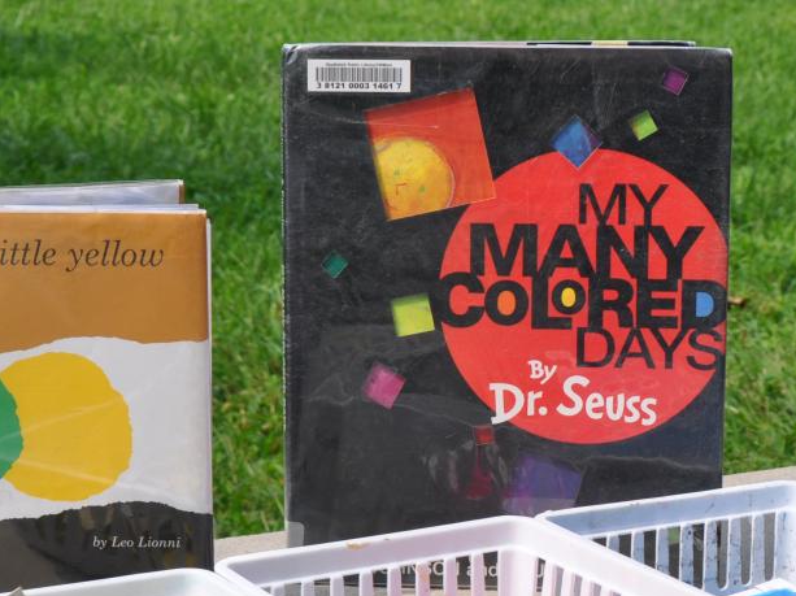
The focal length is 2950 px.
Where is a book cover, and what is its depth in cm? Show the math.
Position in the image: (500, 281)
Endpoints: (391, 530), (604, 47)
Apparent size = √((604 - 391)² + (530 - 47)²) = 528 px
Actual size ≈ 26.1 cm
Depth = focal length × actual size / apparent size = 2950 × 26.1 / 528 = 145.8 cm
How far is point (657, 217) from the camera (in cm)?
144.8
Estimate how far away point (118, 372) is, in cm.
134.7
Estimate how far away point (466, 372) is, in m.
1.47
